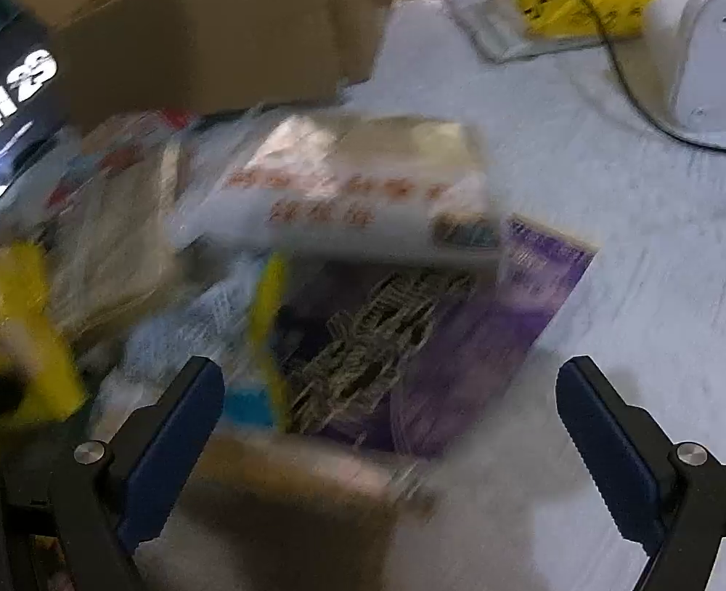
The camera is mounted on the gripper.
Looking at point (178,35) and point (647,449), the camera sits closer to point (647,449).
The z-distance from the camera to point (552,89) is 0.239 meters.
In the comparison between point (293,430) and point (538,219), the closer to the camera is point (293,430).
